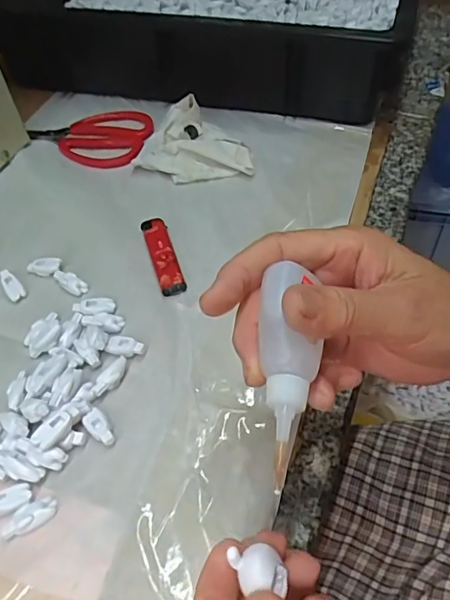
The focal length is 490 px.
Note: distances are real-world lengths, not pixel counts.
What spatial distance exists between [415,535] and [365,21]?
49.8 centimetres

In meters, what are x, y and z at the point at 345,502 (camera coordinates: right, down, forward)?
(0.082, 0.138, 0.335)

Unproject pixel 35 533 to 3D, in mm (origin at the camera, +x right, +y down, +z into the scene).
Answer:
(-100, 123, 263)

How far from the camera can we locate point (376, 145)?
18.30 inches

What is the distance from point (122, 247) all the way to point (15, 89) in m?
0.332

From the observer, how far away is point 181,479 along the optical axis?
0.275 m

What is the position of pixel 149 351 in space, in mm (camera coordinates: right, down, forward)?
(-51, 35, 333)

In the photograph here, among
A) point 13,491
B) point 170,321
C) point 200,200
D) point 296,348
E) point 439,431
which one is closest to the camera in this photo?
point 296,348

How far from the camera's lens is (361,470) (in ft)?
1.157

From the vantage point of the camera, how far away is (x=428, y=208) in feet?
3.493

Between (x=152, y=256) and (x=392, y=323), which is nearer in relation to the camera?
(x=392, y=323)

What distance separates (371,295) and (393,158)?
0.982ft

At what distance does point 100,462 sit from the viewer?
287mm

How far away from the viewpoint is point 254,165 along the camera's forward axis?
1.434 feet

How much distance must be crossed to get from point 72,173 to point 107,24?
0.159m

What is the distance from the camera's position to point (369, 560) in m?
0.333

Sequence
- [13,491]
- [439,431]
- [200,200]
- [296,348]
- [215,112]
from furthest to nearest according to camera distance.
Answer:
[215,112] > [200,200] > [439,431] > [13,491] > [296,348]

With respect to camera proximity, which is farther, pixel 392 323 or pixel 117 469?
pixel 117 469

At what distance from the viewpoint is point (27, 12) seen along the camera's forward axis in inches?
20.00

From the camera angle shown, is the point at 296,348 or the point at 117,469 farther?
the point at 117,469

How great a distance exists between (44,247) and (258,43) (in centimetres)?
26.8

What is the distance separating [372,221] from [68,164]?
0.956ft

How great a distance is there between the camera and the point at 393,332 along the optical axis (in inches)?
8.18
